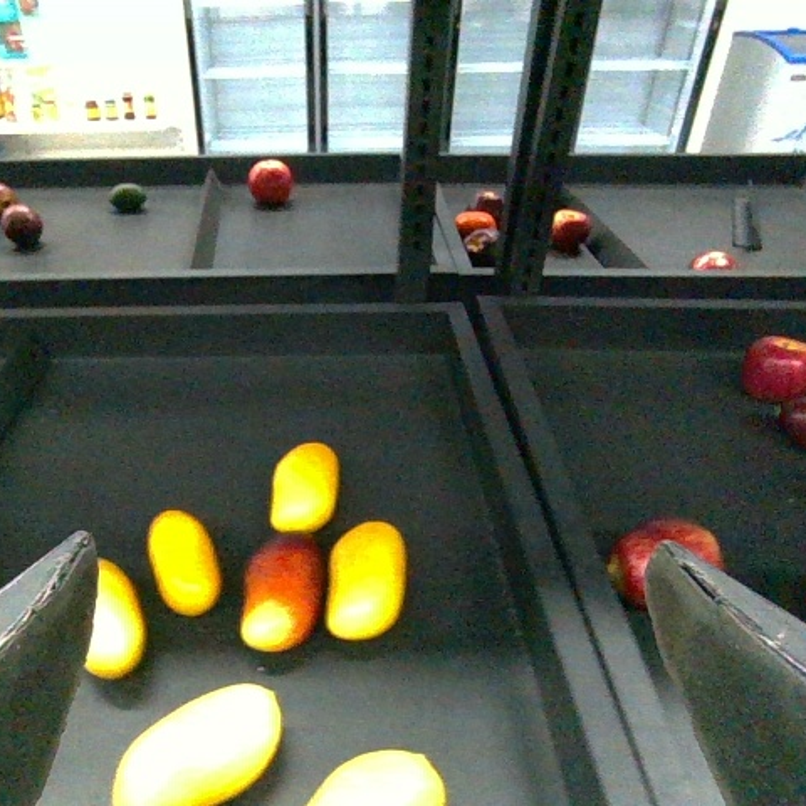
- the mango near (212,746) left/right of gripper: left
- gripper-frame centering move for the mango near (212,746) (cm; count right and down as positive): [-8, 35]
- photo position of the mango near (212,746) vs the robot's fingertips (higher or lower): lower
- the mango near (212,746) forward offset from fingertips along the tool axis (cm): 20
